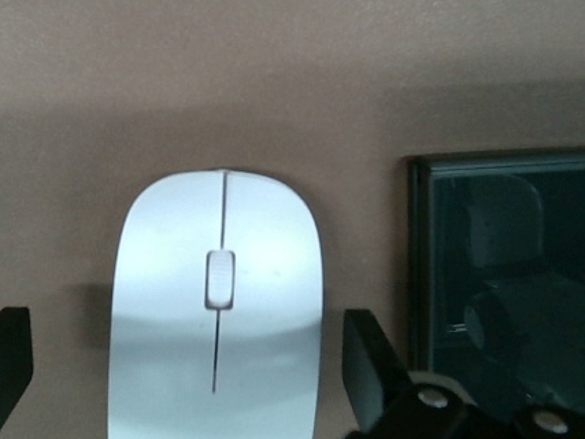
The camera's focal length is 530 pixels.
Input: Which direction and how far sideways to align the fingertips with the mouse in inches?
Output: right by 0.4 inches
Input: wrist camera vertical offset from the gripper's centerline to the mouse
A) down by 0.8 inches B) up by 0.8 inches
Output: B
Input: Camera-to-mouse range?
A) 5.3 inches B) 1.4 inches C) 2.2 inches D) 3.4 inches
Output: A
